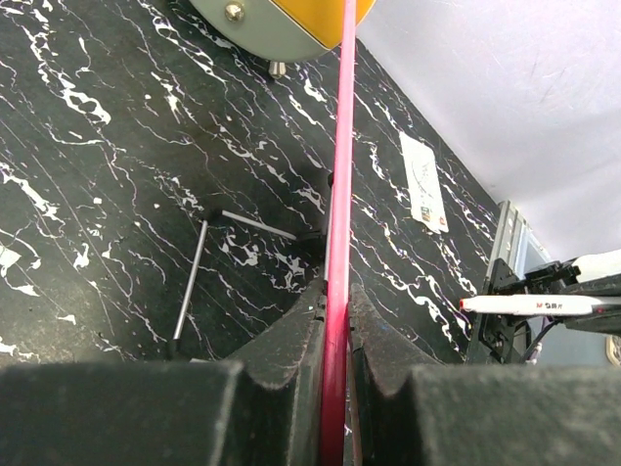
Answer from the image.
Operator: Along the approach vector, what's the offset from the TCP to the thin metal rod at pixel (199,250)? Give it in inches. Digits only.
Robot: 6.3
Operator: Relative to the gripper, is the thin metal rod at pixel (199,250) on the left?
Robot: yes
